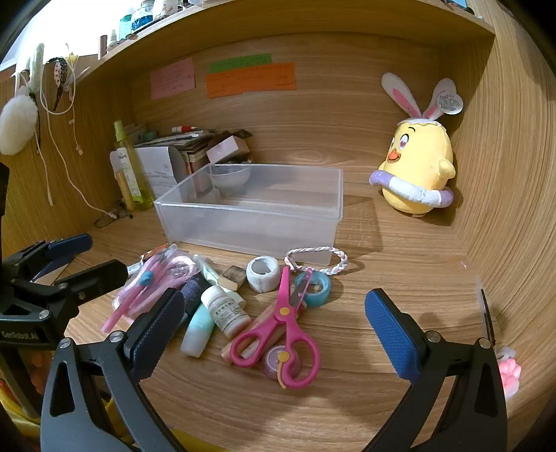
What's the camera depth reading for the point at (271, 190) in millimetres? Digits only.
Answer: 396
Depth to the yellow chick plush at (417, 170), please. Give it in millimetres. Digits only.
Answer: 271
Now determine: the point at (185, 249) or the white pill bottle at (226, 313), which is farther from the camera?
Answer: point at (185, 249)
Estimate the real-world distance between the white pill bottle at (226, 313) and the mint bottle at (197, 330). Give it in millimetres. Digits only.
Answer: 38
